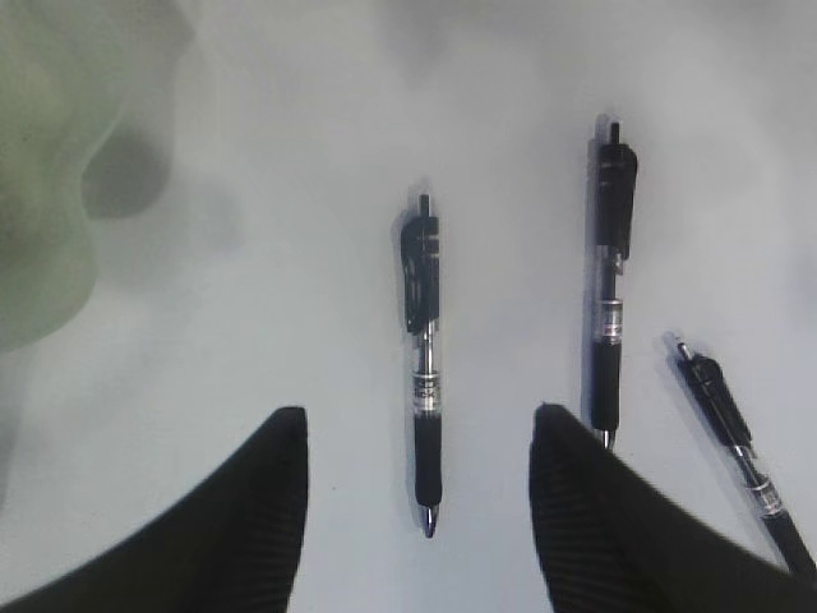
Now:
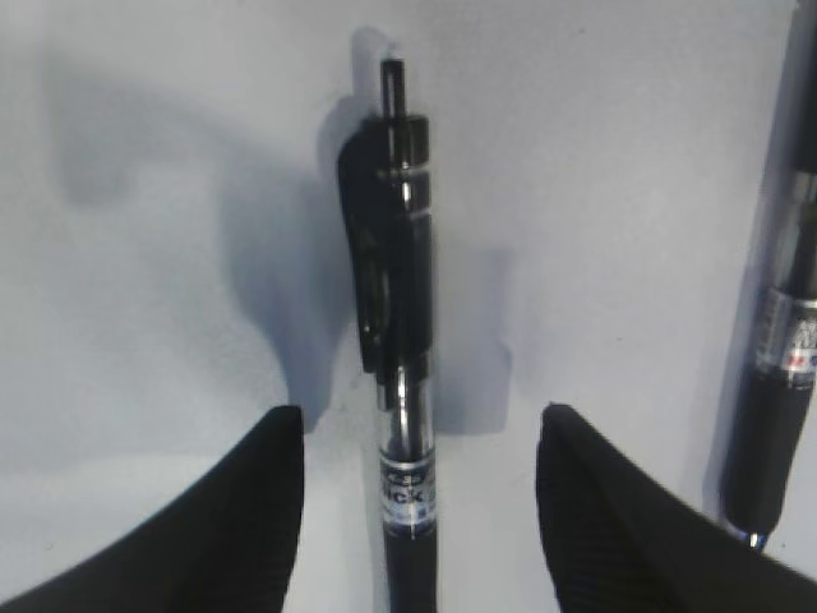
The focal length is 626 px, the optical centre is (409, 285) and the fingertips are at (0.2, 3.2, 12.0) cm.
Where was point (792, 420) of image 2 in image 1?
[613, 362]
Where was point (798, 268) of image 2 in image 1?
[604, 288]
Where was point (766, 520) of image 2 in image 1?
[612, 423]
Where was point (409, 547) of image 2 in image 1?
[426, 424]
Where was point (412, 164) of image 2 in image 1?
[431, 234]
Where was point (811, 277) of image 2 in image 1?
[609, 291]
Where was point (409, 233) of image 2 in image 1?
[430, 263]
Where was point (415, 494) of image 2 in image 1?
[430, 393]
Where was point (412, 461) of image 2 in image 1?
[429, 374]
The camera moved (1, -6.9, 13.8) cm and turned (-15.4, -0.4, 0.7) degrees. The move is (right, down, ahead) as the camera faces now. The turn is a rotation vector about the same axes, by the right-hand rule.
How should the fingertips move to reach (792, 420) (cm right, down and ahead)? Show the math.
Same point in image 1: (613, 362)
Lens distortion: small
With the camera's turn undone = (613, 362) rotated by (15.4, 0.4, -0.7) degrees = (619, 190)
Shift in y = 190 - 420 = -230 px
Pixels from centre = 190 - 285 = -95 px
Depth = (focal length * move down - pixels from centre * move ahead) / shift = (626 * (-6.9) - (-95) * 13.8) / (-230) = (-4319.4 - (-1311)) / (-230) = -3008.4 / (-230) = 13.1 cm
Right of the camera = (x - centre x) * depth / focal length = (792 - 409) * 13.1 / 626 = 8.0 cm
Down from the camera = (y - centre y) * depth / focal length = (420 - 285) * 13.1 / 626 = 2.8 cm
Offset = (right, down, depth) - fingertips = (8.0, 2.8, 13.1) - (0.2, 3.2, 12.0) = (7.8, -0.4, 1.1) cm
Between the fingers? no
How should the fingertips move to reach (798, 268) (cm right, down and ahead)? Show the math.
Same point in image 1: (604, 288)
Lens distortion: small
With the camera's turn undone = (604, 288) rotated by (15.4, 0.4, -0.7) degrees = (615, 113)
Shift in x = 615 - 798 = -183 px
Pixels from centre = 615 - 409 = 206 px
Depth = (focal length * move right - pixels from centre * move ahead) / shift = (626 * 1 - 206 * 13.8) / (-183) = (626 - 2842.8) / (-183) = -2216.8 / (-183) = 12.1 cm
Right of the camera = (x - centre x) * depth / focal length = (798 - 409) * 12.1 / 626 = 7.5 cm
Down from the camera = (y - centre y) * depth / focal length = (268 - 285) * 12.1 / 626 = -0.3 cm
Offset = (right, down, depth) - fingertips = (7.5, -0.3, 12.1) - (0.2, 3.2, 12.0) = (7.3, -3.5, 0.1) cm
Between the fingers? no
